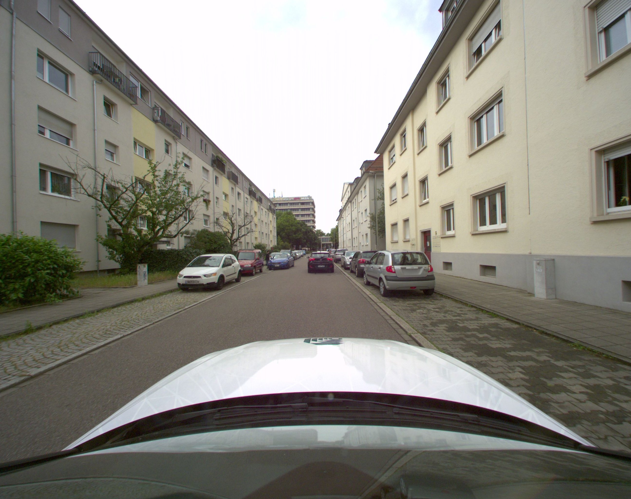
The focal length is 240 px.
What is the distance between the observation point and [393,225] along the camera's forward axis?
19637 mm

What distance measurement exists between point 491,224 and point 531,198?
377cm

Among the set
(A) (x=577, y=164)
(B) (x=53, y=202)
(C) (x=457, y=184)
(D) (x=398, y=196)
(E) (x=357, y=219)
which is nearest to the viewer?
(A) (x=577, y=164)

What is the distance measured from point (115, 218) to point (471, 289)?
17162 millimetres

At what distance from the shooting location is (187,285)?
9.39 meters

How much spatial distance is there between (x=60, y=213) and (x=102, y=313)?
33.0ft

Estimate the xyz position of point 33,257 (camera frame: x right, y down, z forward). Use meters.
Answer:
(-8.16, 0.26, 6.73)

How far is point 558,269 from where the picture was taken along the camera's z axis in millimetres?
5763

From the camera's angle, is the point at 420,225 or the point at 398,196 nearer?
the point at 420,225

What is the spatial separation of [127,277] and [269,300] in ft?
27.0

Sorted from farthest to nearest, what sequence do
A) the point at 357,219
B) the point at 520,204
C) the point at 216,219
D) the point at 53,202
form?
1. the point at 357,219
2. the point at 216,219
3. the point at 53,202
4. the point at 520,204

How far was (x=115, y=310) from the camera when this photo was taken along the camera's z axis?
22.1ft

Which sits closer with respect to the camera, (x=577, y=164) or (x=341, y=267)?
(x=577, y=164)

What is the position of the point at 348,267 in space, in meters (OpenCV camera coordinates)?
(2.15, 1.40, 17.56)

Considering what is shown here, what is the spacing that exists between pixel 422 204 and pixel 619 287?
1000 centimetres

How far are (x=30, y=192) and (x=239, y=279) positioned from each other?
1010 cm

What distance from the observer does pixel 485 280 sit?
8570 millimetres

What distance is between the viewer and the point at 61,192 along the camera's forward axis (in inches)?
493

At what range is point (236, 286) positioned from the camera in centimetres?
1087

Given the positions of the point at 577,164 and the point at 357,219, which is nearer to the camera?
the point at 577,164

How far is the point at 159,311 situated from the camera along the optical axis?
663cm

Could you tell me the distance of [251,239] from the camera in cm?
4580

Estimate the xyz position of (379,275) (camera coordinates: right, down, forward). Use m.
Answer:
(1.94, 0.89, 7.65)
